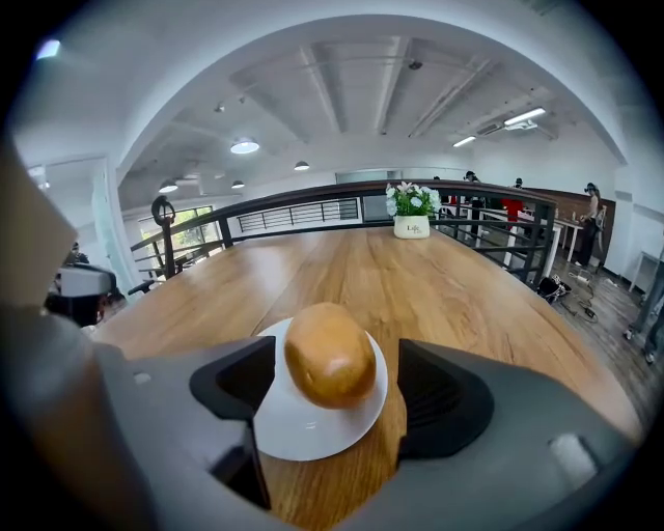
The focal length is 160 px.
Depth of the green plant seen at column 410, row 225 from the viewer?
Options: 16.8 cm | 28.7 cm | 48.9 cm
48.9 cm

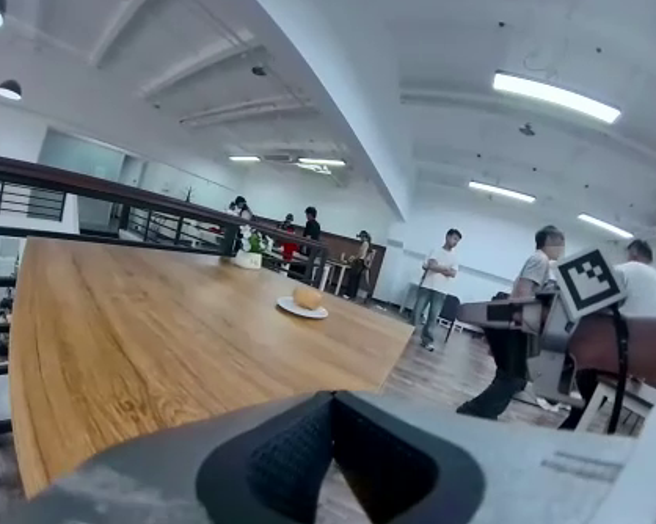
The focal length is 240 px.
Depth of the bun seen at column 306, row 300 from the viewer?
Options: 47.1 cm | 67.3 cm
67.3 cm

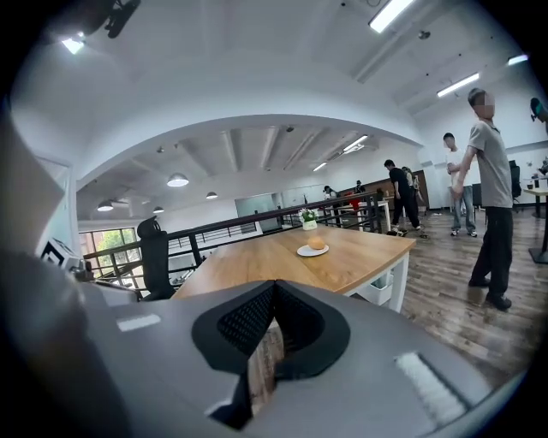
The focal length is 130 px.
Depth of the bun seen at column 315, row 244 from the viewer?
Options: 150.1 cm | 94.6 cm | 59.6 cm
59.6 cm

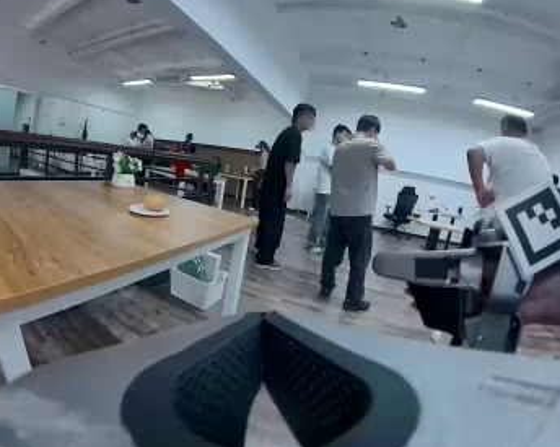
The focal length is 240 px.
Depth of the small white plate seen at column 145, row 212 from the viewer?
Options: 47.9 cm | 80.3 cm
80.3 cm

